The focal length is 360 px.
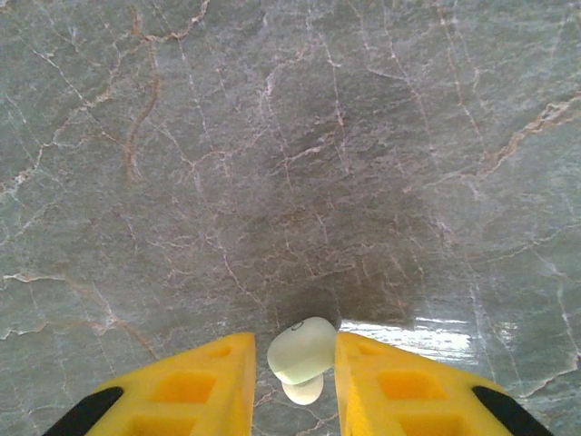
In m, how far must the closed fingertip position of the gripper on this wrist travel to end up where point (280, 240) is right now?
0.029

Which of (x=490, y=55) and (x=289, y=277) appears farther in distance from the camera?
(x=289, y=277)

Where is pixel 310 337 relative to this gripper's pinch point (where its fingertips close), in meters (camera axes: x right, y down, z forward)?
(0.004, -0.001, 0.005)

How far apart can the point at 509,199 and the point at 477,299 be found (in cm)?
2.8

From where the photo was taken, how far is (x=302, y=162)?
3.72 inches

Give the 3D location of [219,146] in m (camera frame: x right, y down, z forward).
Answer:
(-0.020, -0.019, 0.097)

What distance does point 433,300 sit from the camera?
98mm

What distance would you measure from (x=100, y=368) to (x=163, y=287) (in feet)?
0.144

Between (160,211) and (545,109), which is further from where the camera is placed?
(160,211)

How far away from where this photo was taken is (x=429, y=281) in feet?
0.319

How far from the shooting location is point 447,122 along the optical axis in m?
0.086

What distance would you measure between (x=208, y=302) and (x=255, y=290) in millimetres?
16

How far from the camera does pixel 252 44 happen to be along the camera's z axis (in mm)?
89

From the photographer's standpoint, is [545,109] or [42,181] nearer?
[545,109]

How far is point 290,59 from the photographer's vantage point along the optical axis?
0.088 m

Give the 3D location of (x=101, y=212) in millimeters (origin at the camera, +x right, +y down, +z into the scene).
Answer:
(-59, -1, 108)

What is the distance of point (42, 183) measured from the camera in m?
0.109

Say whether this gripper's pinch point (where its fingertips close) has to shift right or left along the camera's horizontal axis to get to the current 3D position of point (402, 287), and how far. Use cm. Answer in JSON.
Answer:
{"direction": "right", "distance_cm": 3.0}

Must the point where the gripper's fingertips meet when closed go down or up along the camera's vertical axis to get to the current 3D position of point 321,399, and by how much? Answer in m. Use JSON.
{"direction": "down", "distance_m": 0.024}

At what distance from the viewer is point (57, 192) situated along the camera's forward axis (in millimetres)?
109

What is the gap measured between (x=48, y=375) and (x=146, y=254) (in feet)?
0.223

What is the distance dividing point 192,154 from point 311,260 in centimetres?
4.5

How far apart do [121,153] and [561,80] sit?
4.48 inches

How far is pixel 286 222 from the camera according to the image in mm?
99

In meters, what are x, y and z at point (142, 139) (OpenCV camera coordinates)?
(-0.043, -0.021, 0.100)
